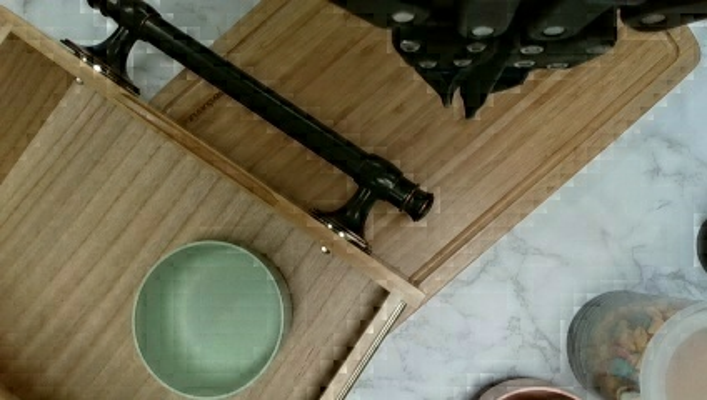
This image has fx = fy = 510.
For this image, determine the depth of pixel x=47, y=127.
44.7cm

For this image, determine the depth of pixel x=386, y=247.
43.4cm

For this image, determine the depth of pixel x=471, y=312.
44.1cm

